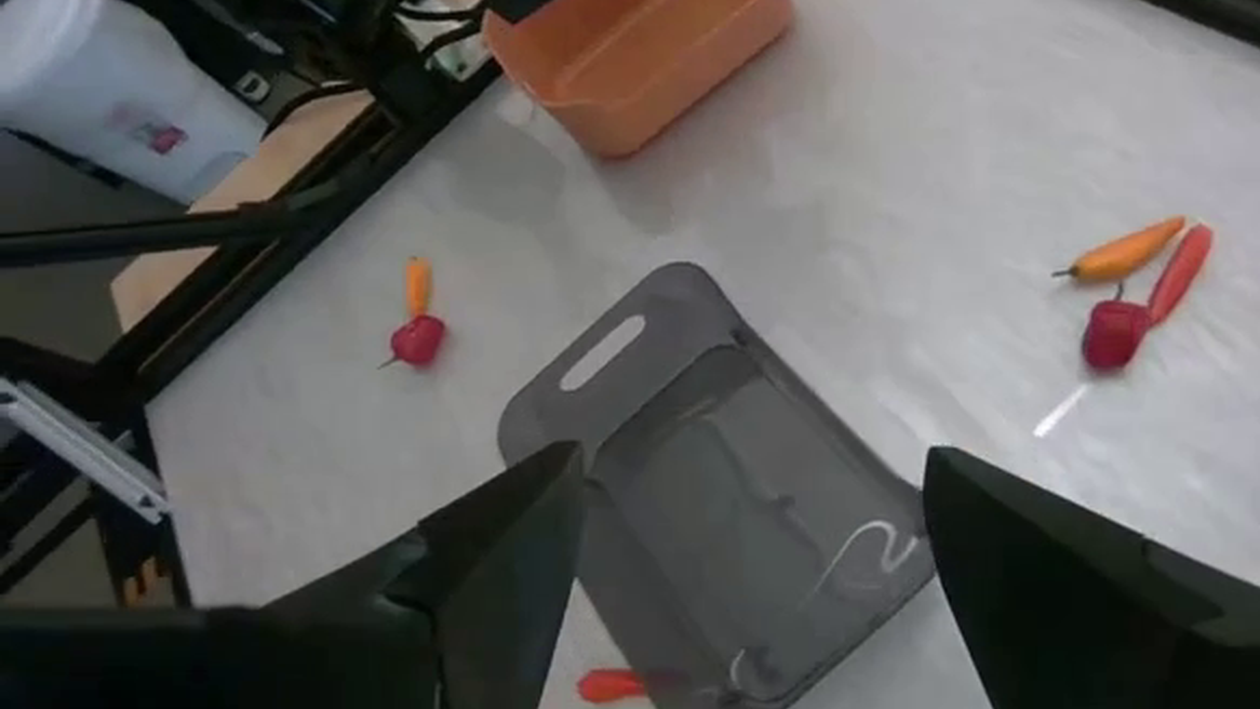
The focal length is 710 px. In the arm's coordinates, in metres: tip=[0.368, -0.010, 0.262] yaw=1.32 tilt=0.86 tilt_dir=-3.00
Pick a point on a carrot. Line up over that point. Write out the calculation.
Carrot: at (1111, 260)
Spot straight below the gripper: (947, 597)
Gap right in the picture ≈ 0.101 m
Gap up in the picture ≈ 0.157 m
Picture right, in the arm's axes = (cos(yaw), sin(yaw)) = (cos(1.32), sin(1.32)) = (0.248, 0.969)
Picture up, in the arm's axes = (-sin(yaw), cos(yaw)) = (-0.969, 0.248)
Move = gap right * picture right + gap up * picture up = 0.101 * (0.248, 0.969) + 0.157 * (-0.969, 0.248) = (-0.127, 0.137) m
Goal = tip + move = (0.368, -0.010) + (-0.127, 0.137) = (0.241, 0.127) m
Distance to move = sqrt((-0.127)^2 + 0.137^2) = 0.187 m
Lined up already (within 0.02 m)? 0.187 >= 0.02, so no
